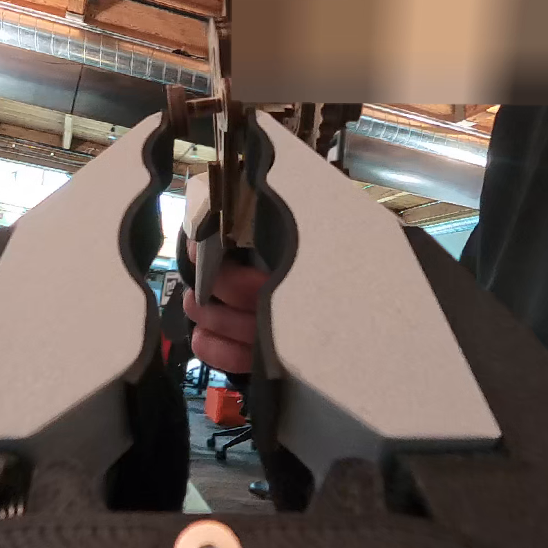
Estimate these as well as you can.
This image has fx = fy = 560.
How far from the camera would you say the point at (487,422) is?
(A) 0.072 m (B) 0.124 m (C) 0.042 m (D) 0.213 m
A
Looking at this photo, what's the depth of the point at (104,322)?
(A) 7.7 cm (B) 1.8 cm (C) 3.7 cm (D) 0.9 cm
A
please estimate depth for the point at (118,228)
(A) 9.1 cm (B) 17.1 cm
A
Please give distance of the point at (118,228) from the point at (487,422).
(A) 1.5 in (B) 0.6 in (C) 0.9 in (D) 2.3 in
D
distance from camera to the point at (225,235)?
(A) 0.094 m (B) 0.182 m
B
